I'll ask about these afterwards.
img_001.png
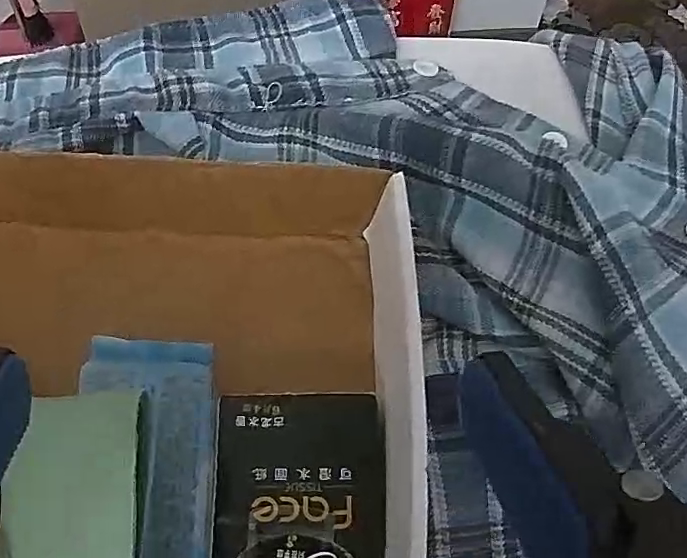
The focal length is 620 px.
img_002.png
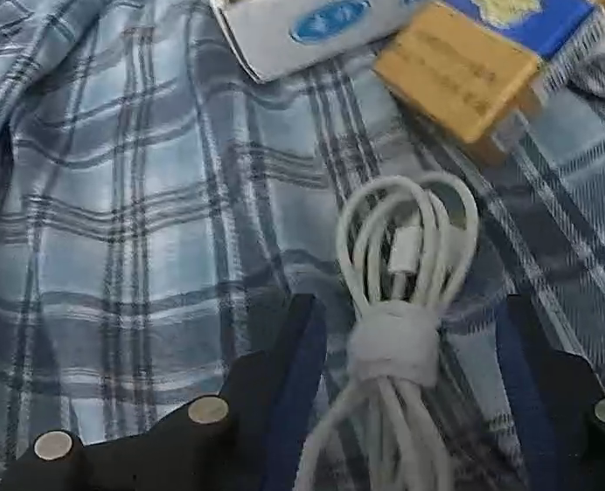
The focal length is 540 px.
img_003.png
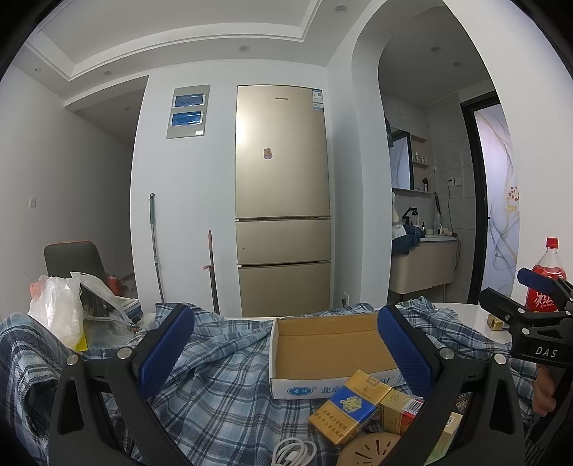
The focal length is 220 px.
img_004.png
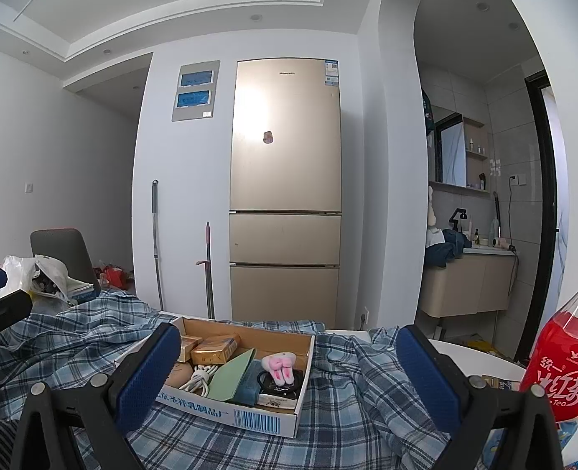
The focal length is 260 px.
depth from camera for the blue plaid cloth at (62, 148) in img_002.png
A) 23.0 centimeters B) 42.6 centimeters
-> A
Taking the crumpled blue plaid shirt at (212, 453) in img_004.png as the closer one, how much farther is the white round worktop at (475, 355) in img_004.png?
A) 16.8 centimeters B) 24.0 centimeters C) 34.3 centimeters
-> A
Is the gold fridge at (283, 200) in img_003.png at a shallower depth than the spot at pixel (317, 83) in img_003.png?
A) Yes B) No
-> A
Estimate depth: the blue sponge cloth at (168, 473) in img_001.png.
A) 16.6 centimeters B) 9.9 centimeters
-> A
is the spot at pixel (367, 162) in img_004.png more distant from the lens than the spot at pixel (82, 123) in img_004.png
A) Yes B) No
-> B
